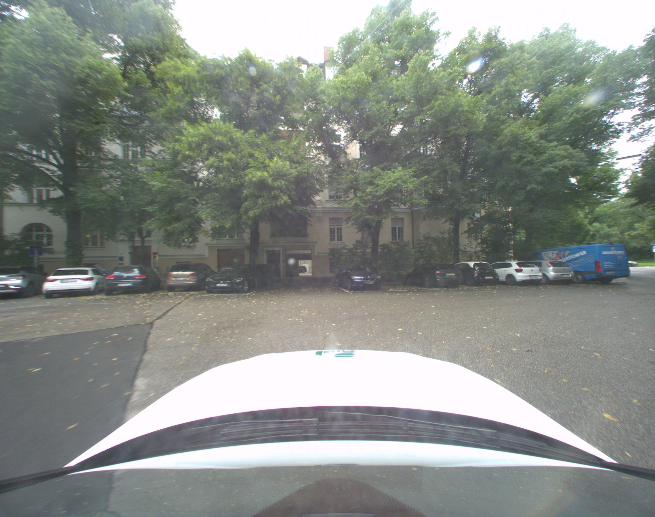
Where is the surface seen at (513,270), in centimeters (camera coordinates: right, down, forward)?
(1056, 79, 1429)

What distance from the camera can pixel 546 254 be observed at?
1666 centimetres

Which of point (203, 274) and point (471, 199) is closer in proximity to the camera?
point (203, 274)

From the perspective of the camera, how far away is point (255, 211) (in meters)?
10.1

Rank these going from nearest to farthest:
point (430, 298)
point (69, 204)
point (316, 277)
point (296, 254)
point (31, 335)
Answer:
point (31, 335) → point (430, 298) → point (69, 204) → point (316, 277) → point (296, 254)

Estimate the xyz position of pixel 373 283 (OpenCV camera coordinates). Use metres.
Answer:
(2.16, 1.34, 12.65)

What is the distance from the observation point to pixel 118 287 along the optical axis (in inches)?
464

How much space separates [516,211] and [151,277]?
24.7 metres

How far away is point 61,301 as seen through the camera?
10974mm

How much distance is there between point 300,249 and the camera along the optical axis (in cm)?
2337

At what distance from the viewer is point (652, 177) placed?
22962mm

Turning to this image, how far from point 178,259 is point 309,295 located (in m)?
17.1

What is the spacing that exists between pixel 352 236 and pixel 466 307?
16875mm

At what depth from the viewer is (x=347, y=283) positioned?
44.2 ft

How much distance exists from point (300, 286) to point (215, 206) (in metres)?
7.36

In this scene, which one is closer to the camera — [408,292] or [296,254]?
[408,292]

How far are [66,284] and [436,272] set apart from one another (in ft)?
59.7

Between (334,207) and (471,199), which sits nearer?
(471,199)

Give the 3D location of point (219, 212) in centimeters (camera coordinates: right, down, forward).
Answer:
(-514, -199, 1120)

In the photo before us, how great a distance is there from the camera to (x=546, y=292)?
1069 cm

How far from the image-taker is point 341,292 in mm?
11611

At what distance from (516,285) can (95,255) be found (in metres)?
32.1

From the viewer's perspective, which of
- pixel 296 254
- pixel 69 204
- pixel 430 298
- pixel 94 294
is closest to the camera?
pixel 430 298
